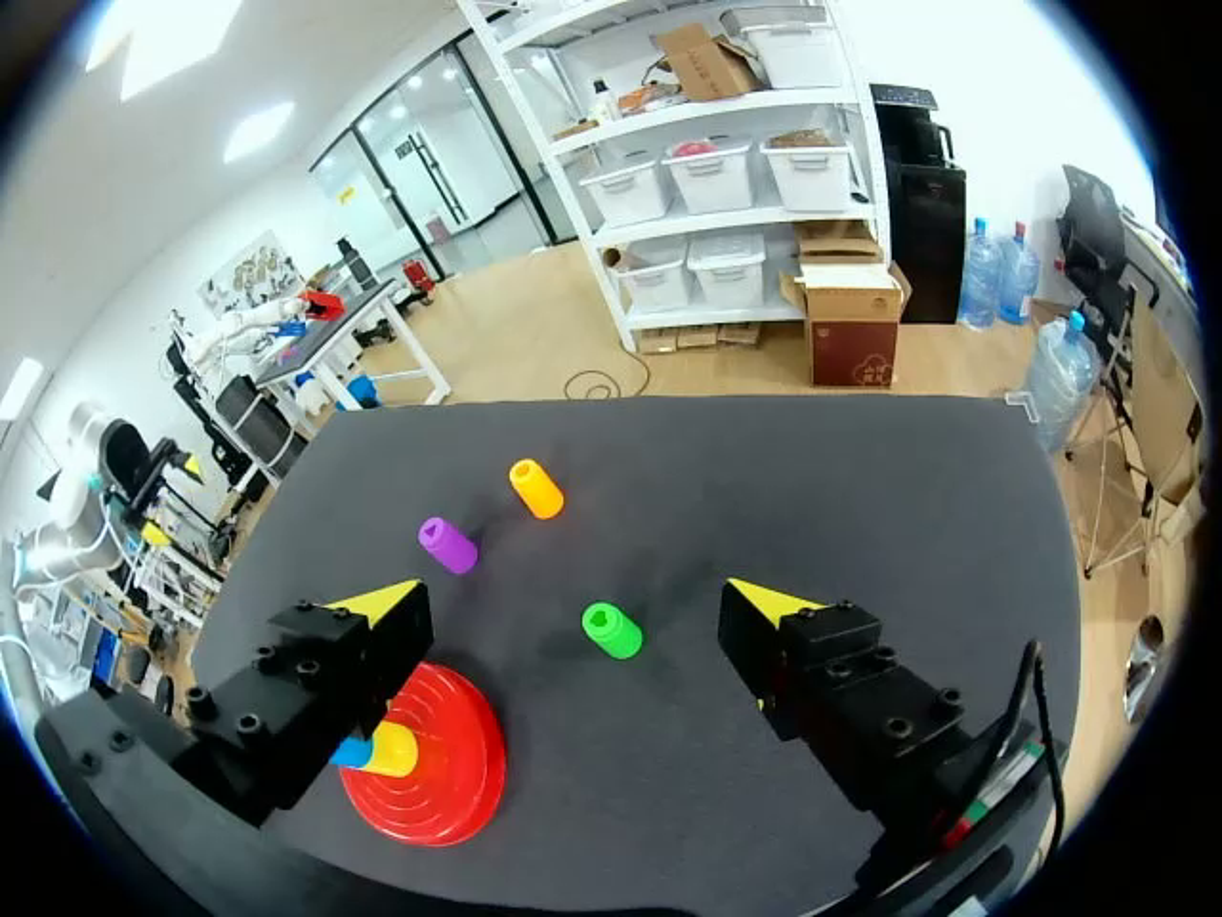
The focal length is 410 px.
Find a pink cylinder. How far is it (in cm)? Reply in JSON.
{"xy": [455, 553], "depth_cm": 35.3}
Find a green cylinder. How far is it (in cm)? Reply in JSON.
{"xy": [604, 621], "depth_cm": 24.4}
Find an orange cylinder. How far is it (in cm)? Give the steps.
Location: (537, 488)
Endpoints: (517, 462), (555, 514)
Size in pixels = √((555 − 517)² + (514 − 462)²) = 64 px
Actual size ≈ 6.0 cm
Depth = focal length × actual size / size in pixels = 410 × 6.0 / 64 = 38.4 cm
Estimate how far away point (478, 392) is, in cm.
203.8
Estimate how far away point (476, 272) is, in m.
3.686
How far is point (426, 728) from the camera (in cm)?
23.8
